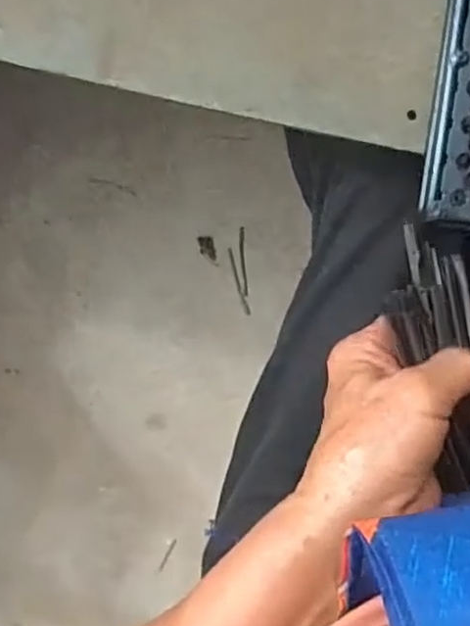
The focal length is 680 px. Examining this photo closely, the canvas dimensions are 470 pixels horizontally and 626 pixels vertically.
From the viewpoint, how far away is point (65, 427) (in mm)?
1124

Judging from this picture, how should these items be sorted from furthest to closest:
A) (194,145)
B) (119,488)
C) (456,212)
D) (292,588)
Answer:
(119,488) > (194,145) > (456,212) > (292,588)

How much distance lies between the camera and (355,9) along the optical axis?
1.328ft

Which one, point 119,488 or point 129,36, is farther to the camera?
point 119,488

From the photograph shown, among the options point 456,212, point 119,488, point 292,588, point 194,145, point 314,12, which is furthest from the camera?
point 119,488

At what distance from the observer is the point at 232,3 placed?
1.379ft

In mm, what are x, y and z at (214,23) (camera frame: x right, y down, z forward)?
(-13, -183, 425)

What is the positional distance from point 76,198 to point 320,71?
68.2 centimetres

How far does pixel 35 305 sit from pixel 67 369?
0.373 feet

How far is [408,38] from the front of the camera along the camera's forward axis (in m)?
0.406

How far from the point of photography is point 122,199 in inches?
39.76

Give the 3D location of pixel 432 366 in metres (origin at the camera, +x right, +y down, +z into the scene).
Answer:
(0.085, 0.023, 0.291)

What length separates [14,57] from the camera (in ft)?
1.449

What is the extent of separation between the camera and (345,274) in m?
0.450

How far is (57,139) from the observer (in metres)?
1.000

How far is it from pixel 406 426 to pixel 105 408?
0.857 metres

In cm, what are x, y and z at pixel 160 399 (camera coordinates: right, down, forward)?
(-11.6, 13.3, 106.2)

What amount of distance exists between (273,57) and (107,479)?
0.853 m

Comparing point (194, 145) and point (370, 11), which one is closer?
point (370, 11)

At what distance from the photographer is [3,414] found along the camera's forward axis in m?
1.135

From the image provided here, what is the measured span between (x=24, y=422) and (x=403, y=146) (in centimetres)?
90.0
